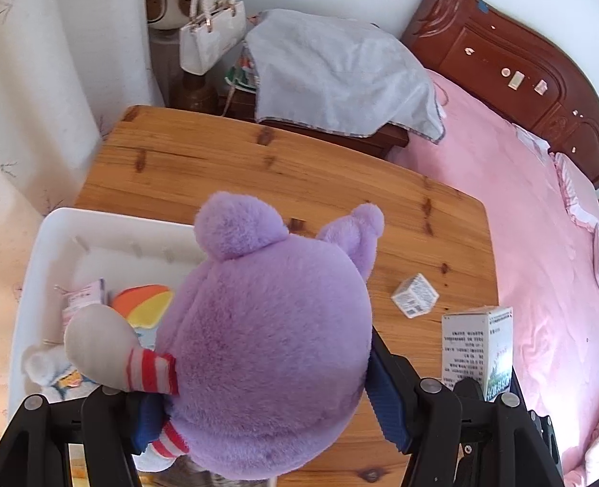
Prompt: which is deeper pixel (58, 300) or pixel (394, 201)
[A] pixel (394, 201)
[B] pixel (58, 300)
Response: [A] pixel (394, 201)

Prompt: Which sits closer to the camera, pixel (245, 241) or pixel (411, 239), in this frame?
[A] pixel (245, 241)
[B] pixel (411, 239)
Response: [A] pixel (245, 241)

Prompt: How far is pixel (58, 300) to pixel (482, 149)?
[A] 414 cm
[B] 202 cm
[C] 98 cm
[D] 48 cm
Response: [C] 98 cm

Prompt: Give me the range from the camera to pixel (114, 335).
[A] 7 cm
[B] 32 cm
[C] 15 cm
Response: [A] 7 cm

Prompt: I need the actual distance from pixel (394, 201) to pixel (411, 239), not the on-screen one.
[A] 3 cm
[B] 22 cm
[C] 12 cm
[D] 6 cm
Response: [D] 6 cm

